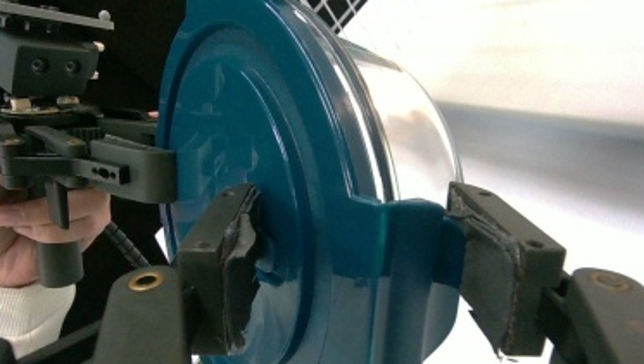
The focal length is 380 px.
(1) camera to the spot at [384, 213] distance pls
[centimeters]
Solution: About 6.6 centimeters.
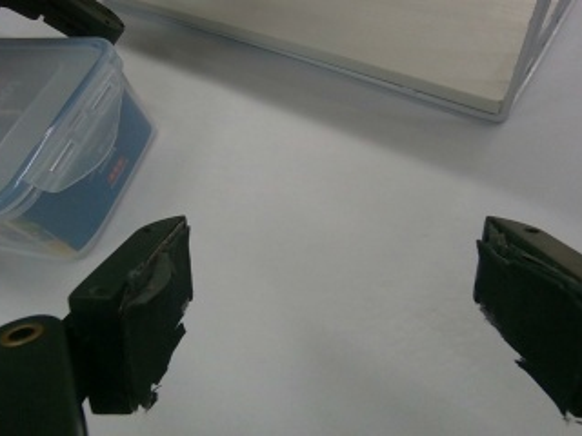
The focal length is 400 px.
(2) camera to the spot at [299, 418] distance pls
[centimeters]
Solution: About 17.2 centimeters.
